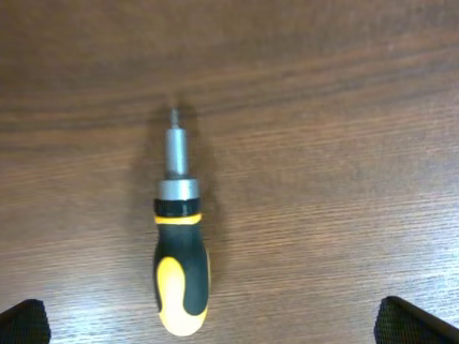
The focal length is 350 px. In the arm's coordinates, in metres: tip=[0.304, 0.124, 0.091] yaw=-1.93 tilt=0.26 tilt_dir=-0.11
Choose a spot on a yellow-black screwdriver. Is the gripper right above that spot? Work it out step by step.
Yellow-black screwdriver: at (180, 281)
Where the gripper would land: (224, 216)
Gap right in the picture ≈ -0.020 m
Gap up in the picture ≈ -0.026 m
Picture right, in the arm's axes = (cos(yaw), sin(yaw)) = (cos(-1.93), sin(-1.93)) = (-0.352, -0.936)
Picture up, in the arm's axes = (-sin(yaw), cos(yaw)) = (0.936, -0.352)
Move = gap right × picture right + gap up × picture up = -0.020 × (-0.352, -0.936) + (-0.026) × (0.936, -0.352) = (-0.017, 0.028) m
Target = tip + move = (0.304, 0.124) + (-0.017, 0.028) = (0.287, 0.152) m
Distance to move = √((-0.017)² + 0.028²) = 0.033 m
Lined up (within 0.02 m)? 0.033 ≥ 0.02, so no
